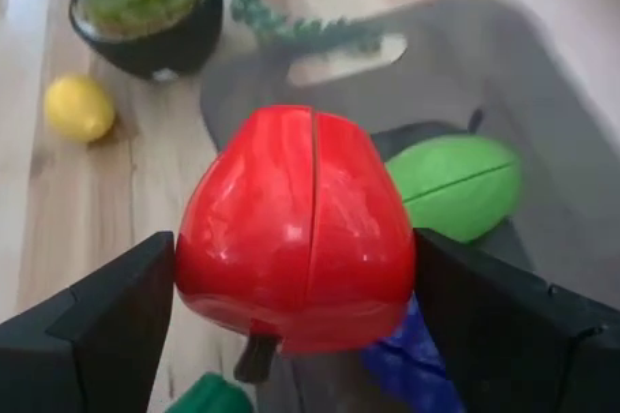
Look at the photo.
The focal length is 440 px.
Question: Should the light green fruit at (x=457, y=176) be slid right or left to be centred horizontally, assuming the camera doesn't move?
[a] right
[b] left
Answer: b

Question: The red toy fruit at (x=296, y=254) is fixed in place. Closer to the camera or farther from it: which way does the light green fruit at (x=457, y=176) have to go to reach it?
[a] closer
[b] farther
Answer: a

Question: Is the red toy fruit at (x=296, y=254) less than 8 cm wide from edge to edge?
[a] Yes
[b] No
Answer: a

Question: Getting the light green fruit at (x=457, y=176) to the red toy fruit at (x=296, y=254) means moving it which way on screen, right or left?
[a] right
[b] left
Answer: b

